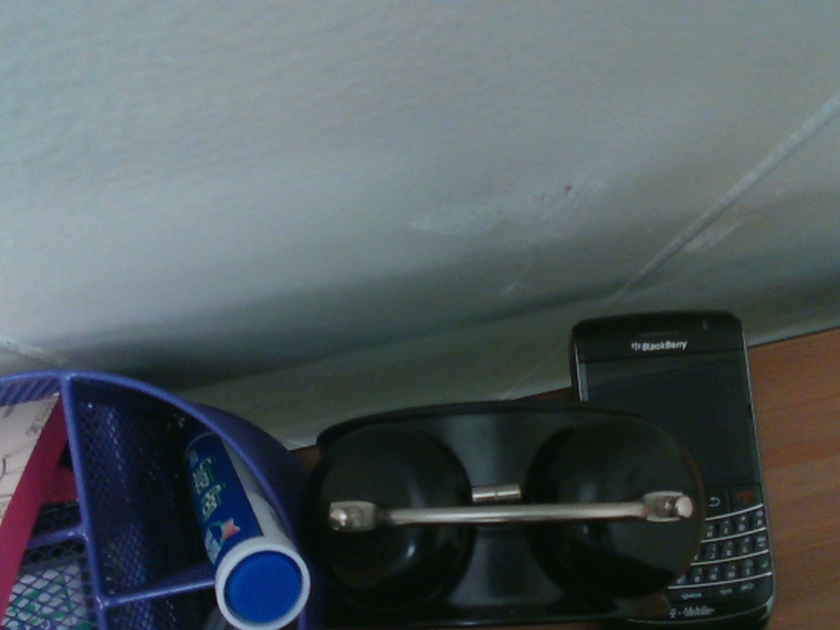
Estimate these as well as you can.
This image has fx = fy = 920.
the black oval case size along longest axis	9.0 cm
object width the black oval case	5.1 cm
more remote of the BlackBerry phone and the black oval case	the BlackBerry phone
